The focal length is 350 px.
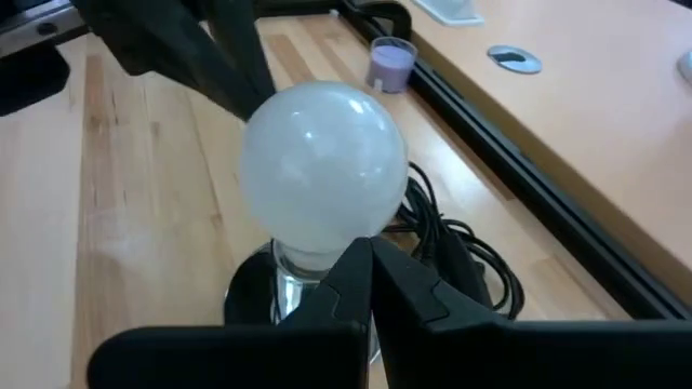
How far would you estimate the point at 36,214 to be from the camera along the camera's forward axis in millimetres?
243

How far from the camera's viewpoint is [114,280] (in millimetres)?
218

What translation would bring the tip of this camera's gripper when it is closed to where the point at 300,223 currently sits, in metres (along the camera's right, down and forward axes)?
(-0.027, -0.009, 0.013)

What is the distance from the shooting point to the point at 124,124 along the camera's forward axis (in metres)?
0.314

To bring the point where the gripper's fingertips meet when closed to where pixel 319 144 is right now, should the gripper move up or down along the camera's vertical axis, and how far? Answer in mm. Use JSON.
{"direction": "up", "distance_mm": 36}

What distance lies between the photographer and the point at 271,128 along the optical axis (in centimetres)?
12.1

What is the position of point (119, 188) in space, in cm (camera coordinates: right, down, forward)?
(-17.2, -0.5, 26.6)

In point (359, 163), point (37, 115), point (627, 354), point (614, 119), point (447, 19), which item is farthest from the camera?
point (447, 19)

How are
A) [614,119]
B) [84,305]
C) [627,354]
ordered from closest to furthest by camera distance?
[627,354] → [84,305] → [614,119]

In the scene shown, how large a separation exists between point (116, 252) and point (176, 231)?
0.126ft

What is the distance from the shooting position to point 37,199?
0.252 meters

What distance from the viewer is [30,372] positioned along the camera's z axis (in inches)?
7.11

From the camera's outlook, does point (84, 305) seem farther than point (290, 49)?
No

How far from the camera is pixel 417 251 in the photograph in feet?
0.806

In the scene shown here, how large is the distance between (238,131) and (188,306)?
0.560 feet

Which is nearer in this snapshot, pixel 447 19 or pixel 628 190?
pixel 628 190

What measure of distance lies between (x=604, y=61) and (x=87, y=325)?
0.670m

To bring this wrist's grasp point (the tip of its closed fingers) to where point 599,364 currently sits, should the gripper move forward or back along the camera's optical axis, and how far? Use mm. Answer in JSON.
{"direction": "back", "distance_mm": 73}

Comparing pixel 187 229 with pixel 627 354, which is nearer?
pixel 627 354

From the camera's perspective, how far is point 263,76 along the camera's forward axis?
0.460 ft

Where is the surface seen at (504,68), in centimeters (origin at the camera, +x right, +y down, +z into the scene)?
(20.3, -16.3, 45.0)

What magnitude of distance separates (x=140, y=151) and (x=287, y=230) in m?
0.233

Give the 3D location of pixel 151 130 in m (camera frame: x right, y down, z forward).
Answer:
(-0.174, -0.059, 0.314)

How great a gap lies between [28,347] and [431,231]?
245 millimetres

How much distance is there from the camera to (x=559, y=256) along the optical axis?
0.885ft

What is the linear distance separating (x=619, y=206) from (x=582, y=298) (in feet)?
0.361

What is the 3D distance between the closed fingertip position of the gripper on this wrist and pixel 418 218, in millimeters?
156
